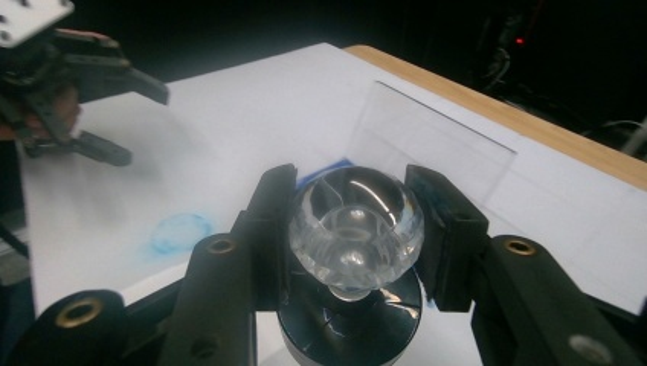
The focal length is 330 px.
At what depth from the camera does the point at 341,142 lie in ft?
1.280

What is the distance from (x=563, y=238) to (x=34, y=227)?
18.06 inches

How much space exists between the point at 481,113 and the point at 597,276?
0.282m

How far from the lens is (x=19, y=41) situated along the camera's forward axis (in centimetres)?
23.9

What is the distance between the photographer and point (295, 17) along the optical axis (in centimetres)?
128.2

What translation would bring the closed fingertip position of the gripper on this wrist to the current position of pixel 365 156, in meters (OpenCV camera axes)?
(0.033, -0.032, 0.212)

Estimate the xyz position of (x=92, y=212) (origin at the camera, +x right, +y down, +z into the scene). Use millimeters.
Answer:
(-209, 27, 298)

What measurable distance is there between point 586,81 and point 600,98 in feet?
0.331

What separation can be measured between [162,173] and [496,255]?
34.2cm

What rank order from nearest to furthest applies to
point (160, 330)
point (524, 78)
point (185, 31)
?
point (160, 330)
point (185, 31)
point (524, 78)

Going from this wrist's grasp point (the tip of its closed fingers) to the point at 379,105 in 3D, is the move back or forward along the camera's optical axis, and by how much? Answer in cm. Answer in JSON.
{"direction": "forward", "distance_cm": 19.3}

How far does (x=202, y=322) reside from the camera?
51 mm

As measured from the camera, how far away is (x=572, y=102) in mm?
1612

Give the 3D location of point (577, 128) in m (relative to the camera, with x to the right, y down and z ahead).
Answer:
(1.248, -0.265, 1.612)

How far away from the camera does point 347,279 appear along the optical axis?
76 millimetres

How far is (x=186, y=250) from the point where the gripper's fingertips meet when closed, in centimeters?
20.4

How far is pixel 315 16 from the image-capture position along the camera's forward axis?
1.346 meters

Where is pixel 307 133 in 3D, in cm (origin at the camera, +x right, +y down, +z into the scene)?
(-1.9, -6.0, 40.4)

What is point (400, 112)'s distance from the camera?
291 mm

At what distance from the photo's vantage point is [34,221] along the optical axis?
0.952 feet

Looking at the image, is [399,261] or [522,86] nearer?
[399,261]

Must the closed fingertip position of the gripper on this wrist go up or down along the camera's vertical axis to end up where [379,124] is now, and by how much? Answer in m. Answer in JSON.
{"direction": "up", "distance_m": 0.061}

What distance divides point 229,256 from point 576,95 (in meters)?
2.015

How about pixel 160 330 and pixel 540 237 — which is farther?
pixel 540 237

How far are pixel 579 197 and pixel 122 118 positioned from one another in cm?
52.7

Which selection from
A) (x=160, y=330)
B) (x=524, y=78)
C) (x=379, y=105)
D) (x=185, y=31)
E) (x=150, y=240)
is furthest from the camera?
(x=524, y=78)

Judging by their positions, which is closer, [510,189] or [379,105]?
[379,105]
